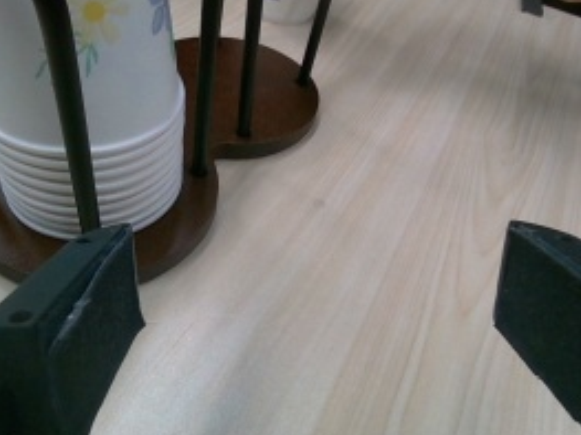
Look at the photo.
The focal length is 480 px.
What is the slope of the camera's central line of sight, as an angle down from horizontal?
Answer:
around 46°
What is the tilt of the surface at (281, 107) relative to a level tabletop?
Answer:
around 1°
